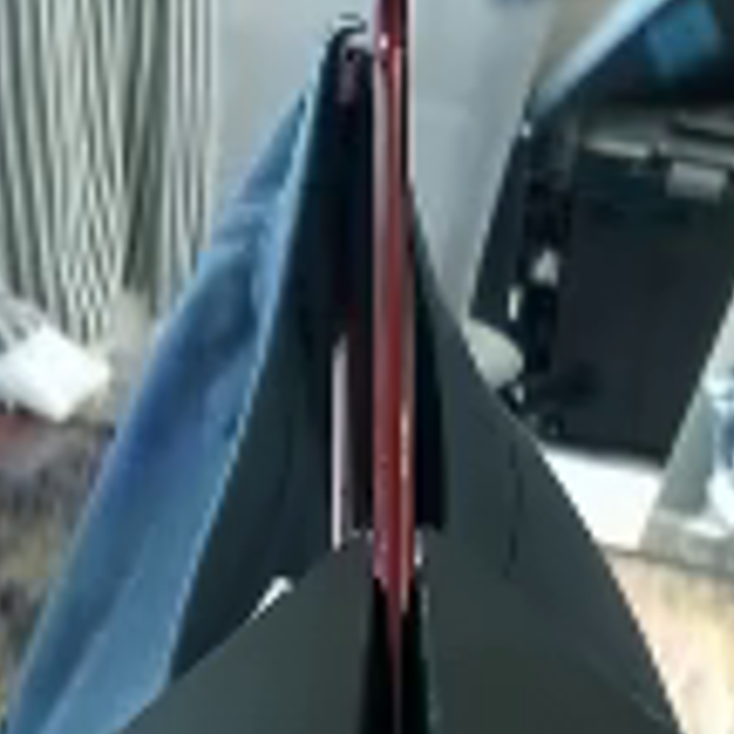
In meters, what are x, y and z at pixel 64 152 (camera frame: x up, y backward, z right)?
(0.153, -1.173, -0.215)

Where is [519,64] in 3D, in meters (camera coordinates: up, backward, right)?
(0.286, -1.528, 0.144)

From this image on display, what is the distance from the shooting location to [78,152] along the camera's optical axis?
1.187 meters

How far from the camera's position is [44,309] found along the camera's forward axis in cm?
118.7

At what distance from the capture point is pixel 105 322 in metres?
1.217

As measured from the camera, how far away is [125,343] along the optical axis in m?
1.223

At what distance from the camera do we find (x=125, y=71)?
4.020 feet

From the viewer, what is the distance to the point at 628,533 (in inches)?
40.70

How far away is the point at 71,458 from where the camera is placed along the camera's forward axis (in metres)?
1.043

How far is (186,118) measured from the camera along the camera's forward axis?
1284 millimetres

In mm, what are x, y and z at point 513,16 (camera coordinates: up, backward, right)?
(331, -1524, 138)

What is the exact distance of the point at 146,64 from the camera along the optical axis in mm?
1244
